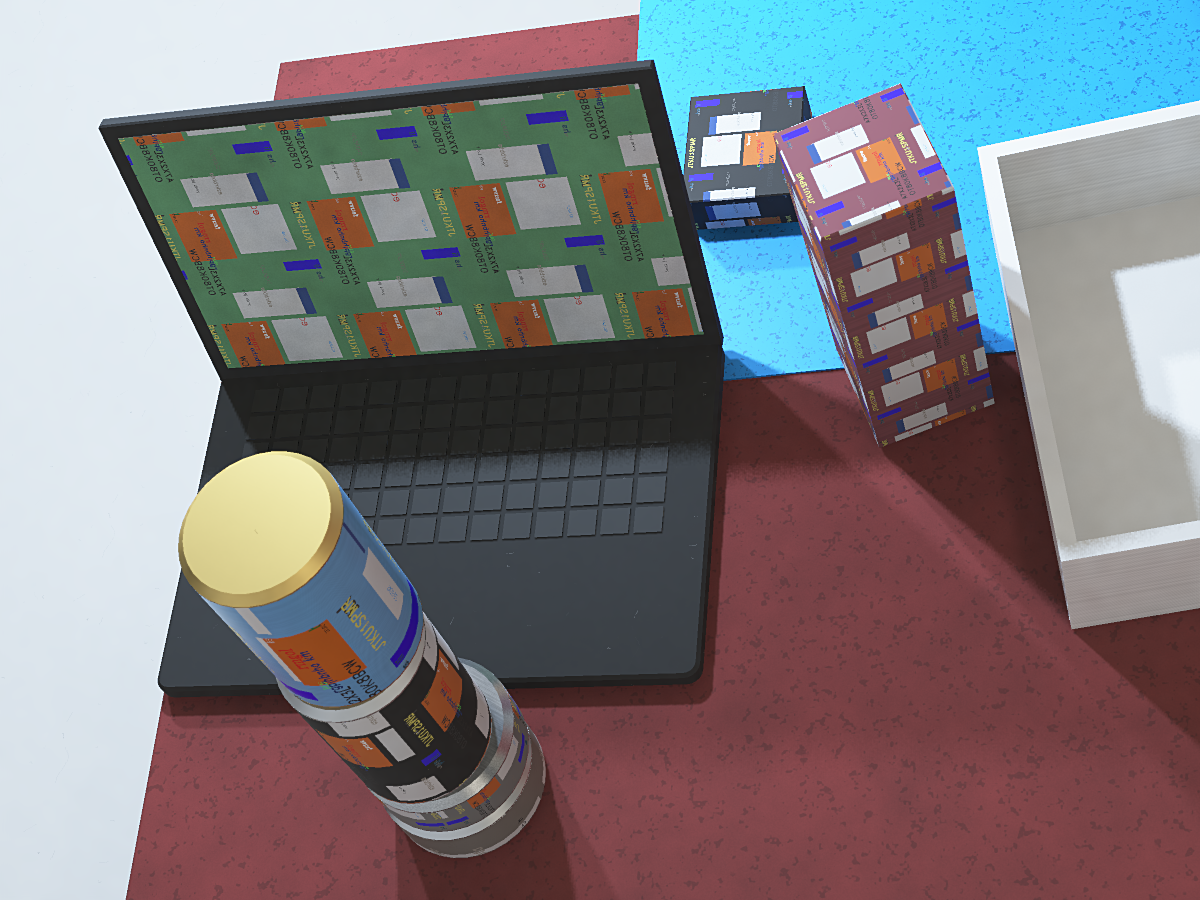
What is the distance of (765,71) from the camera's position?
1.297 metres

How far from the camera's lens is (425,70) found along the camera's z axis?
137.7cm

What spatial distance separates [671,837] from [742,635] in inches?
4.60

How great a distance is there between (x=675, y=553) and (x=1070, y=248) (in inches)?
11.26

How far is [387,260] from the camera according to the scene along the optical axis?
46.30 inches

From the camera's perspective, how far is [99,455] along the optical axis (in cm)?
225.4

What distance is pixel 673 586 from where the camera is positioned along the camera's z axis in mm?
1111

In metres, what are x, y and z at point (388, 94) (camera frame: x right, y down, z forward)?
(-0.112, -0.188, 1.093)

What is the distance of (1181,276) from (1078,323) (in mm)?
62

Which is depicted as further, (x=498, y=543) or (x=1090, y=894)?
(x=498, y=543)

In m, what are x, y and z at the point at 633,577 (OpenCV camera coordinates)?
(0.018, 0.069, 1.121)

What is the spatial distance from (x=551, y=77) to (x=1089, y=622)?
0.393m

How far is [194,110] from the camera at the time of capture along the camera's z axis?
1126 millimetres

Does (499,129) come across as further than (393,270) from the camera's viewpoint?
No

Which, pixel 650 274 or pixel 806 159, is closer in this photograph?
pixel 806 159

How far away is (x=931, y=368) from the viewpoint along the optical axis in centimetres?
108.7

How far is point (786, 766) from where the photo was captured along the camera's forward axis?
1.056 m
